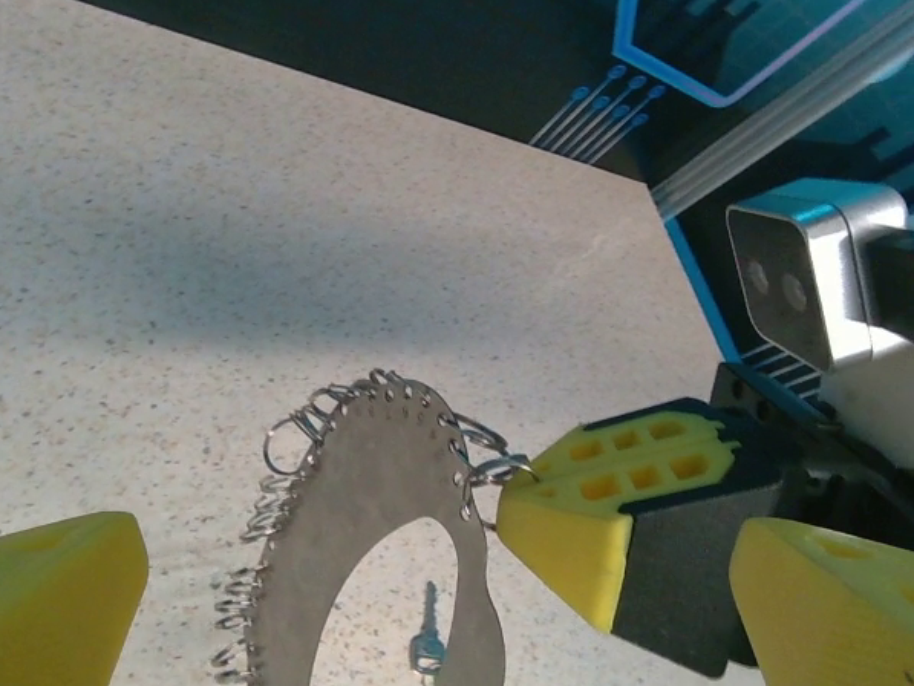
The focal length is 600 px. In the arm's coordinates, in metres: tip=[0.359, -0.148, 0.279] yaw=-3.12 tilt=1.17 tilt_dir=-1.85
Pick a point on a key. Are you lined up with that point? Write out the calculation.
Key: at (426, 650)
Where the gripper would land if lowered straight down: (114, 664)
Gap right in the picture: about 0.172 m
Gap up in the picture: about 0.018 m
Picture right, in the arm's axes = (cos(yaw), sin(yaw)) = (cos(-3.12), sin(-3.12)) = (-1.000, -0.022)
Picture up, in the arm's axes = (-sin(yaw), cos(yaw)) = (0.022, -1.000)
Move = gap right * picture right + gap up * picture up = 0.172 * (-1.000, -0.022) + 0.018 * (0.022, -1.000) = (-0.172, -0.022) m
Target = tip + move = (0.359, -0.148) + (-0.172, -0.022) = (0.187, -0.170) m
Distance to move = sqrt((-0.172)^2 + (-0.022)^2) = 0.173 m
Lined up (within 0.02 m)? 0.173 >= 0.02, so no
